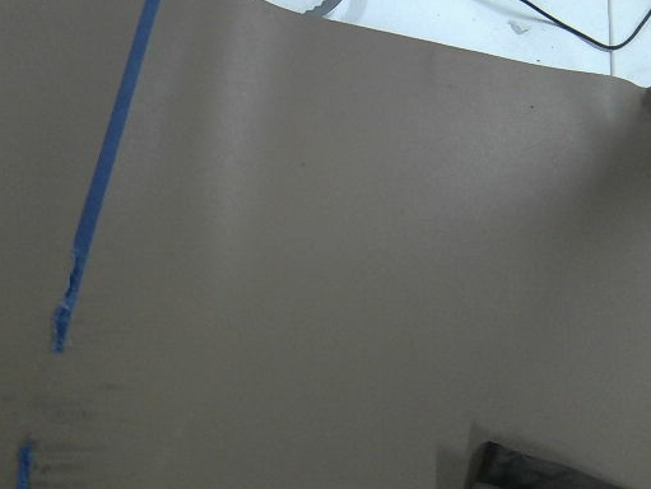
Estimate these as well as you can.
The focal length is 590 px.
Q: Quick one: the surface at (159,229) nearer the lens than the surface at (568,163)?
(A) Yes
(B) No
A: (A) Yes
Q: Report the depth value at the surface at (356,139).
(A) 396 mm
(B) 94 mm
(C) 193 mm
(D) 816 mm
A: (A) 396 mm
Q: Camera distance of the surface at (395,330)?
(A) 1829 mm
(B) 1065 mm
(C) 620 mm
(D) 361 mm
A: (D) 361 mm
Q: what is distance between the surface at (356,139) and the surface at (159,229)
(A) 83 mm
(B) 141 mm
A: (B) 141 mm
